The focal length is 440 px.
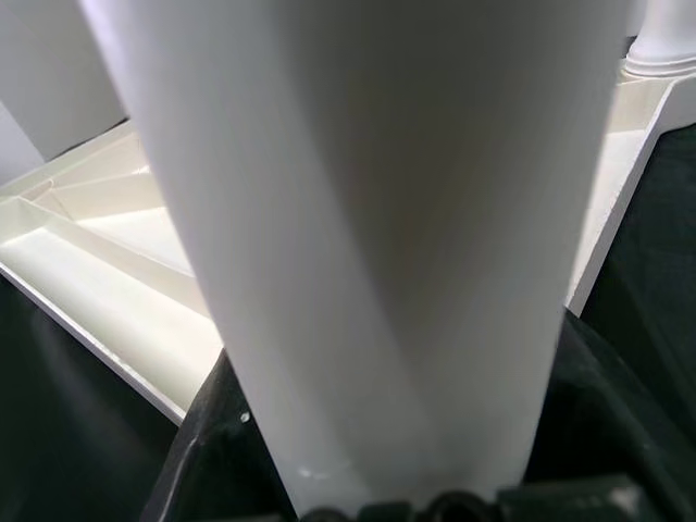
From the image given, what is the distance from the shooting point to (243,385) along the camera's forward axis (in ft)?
0.209

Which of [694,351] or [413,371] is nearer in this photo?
[413,371]

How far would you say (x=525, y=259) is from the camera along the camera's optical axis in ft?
0.189

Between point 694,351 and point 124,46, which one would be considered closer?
point 124,46

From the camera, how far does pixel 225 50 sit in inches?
1.70

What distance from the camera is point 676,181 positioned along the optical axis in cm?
28.5

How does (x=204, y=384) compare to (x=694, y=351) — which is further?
(x=694, y=351)

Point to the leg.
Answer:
(380, 218)

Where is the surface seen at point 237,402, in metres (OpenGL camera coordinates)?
(-0.016, -0.022, -0.065)

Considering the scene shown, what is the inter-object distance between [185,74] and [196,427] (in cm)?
4.7

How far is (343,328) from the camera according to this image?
0.187ft

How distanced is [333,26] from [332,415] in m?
0.049

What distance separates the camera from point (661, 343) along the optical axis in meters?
0.188

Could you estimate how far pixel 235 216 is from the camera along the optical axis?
52mm

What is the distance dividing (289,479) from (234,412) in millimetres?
12

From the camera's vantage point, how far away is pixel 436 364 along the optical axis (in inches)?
2.40

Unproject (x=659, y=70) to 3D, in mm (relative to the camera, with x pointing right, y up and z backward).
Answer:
(239, 142, -336)

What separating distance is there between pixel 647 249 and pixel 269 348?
0.245 metres
